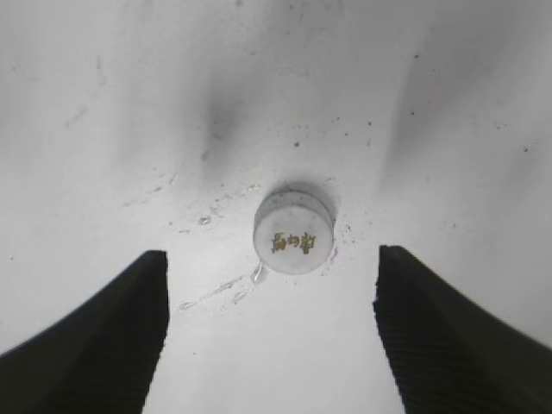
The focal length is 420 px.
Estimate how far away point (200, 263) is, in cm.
16.7
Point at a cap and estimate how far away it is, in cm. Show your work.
Pixel: (293, 231)
Endpoints: (293, 185), (293, 274)
Apparent size = 274 - 185 = 89 px
True size: about 3.2 cm
Depth = focal length * true size / apparent size = 420 * 3.2 / 89 = 15.1 cm
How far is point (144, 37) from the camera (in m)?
0.133
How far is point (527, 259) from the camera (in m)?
0.160
